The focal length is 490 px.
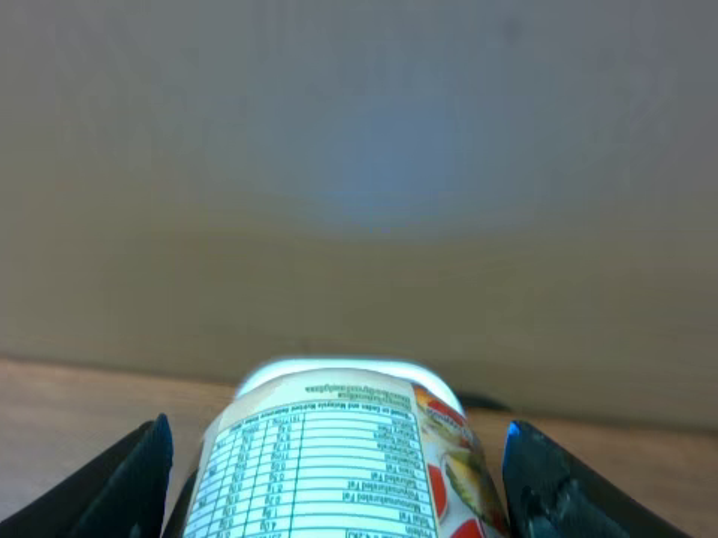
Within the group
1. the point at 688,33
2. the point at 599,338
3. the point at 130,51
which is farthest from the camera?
the point at 599,338

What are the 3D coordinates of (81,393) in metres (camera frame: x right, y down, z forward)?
(-0.171, 0.077, 0.291)

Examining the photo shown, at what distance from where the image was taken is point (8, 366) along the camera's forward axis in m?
0.307

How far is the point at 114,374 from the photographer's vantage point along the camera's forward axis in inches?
11.85

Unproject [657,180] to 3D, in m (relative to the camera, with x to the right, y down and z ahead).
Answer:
(0.104, -0.031, 0.173)

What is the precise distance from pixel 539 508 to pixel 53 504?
7.2 cm

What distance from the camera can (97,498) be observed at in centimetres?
6.5

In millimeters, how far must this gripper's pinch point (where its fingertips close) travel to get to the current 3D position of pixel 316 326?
156

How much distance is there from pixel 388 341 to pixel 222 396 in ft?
0.361

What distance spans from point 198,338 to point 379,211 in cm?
13.7

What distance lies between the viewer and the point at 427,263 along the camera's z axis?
0.698 ft

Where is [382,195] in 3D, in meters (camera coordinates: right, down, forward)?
(0.009, -0.029, 0.194)

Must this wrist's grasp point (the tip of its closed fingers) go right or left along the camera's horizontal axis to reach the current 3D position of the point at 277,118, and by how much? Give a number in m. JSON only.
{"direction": "left", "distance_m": 0.026}

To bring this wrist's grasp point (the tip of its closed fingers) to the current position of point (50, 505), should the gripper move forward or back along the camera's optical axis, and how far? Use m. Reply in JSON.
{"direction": "back", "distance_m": 0.034}

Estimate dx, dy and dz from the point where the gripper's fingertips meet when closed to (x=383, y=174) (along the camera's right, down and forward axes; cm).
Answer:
(1.4, -7.1, 9.3)

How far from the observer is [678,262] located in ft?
0.635

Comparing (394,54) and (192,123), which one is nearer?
(394,54)

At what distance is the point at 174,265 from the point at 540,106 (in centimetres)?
17.6

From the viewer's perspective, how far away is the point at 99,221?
8.86 inches

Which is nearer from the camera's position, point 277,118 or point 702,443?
point 277,118

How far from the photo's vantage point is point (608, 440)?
0.260 meters

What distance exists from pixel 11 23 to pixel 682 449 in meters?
0.355

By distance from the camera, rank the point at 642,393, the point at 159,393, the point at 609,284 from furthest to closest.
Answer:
the point at 159,393, the point at 642,393, the point at 609,284

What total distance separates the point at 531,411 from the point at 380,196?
16.0cm

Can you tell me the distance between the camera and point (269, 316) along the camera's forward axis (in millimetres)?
249

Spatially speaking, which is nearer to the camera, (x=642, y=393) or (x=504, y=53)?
(x=504, y=53)

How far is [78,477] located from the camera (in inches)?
2.67
